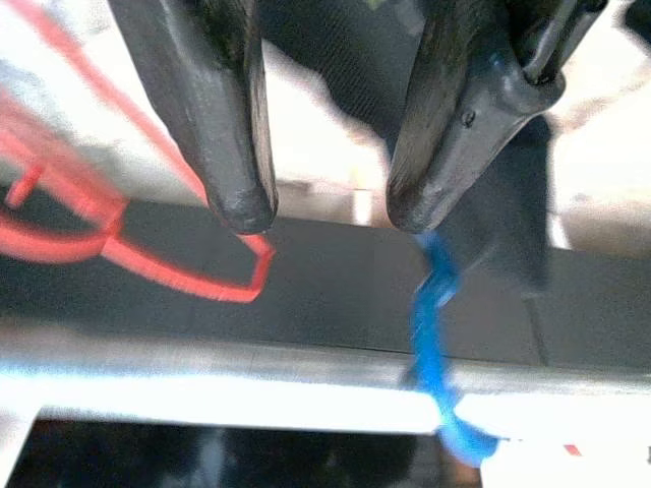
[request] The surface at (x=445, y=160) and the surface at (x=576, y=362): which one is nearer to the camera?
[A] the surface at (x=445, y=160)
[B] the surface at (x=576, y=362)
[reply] A
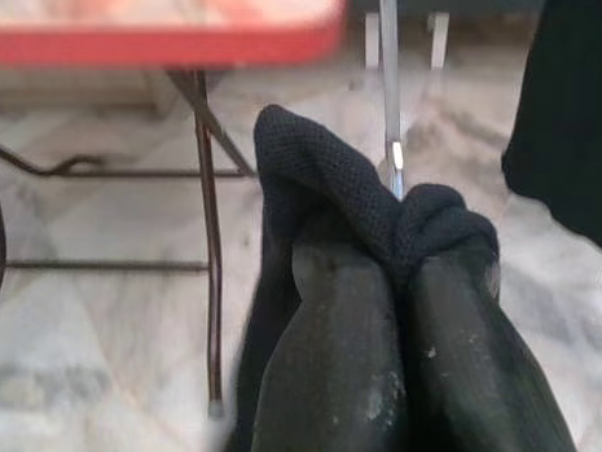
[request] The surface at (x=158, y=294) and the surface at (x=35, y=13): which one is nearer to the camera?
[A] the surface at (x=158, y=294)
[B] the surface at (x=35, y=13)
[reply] B
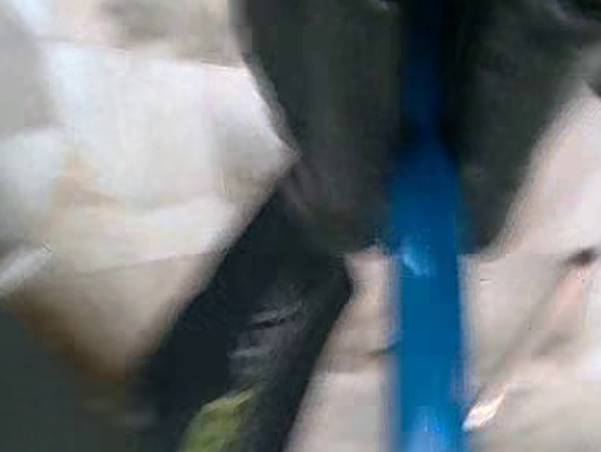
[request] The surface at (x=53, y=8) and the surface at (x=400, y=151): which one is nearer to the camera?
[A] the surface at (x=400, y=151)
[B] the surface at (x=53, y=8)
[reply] A
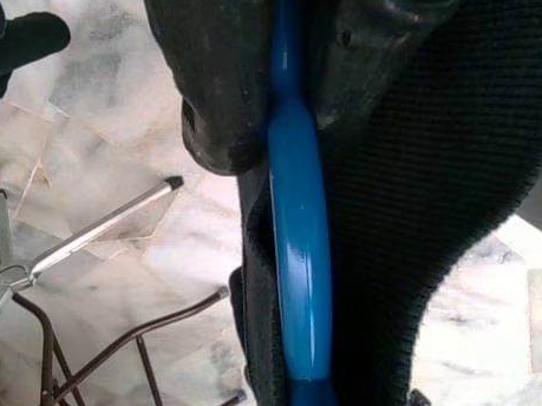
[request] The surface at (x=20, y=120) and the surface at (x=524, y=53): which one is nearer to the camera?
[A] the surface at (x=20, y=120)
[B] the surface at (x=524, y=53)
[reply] B
